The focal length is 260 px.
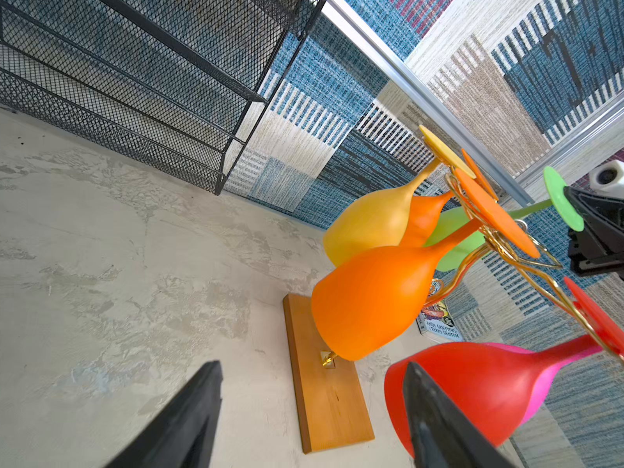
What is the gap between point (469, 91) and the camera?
55.6 centimetres

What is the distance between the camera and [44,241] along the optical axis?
0.314 meters

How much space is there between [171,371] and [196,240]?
0.195 metres

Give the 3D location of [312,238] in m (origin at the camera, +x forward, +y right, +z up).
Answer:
(0.649, 0.001, -0.009)

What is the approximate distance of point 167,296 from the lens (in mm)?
359

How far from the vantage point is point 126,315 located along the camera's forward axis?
0.318 m

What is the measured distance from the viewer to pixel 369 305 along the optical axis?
8.62 inches

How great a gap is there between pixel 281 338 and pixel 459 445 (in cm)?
38.6

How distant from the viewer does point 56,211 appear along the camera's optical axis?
34.3cm

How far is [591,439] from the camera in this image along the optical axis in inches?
22.86

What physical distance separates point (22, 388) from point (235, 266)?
26.5cm

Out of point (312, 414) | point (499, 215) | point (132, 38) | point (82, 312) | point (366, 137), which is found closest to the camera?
point (499, 215)

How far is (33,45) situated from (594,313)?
0.653 metres

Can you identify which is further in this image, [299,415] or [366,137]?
[366,137]

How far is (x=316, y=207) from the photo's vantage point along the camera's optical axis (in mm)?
693

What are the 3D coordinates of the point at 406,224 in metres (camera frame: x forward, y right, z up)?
(0.293, 0.106, 0.011)

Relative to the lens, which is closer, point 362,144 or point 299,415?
point 299,415
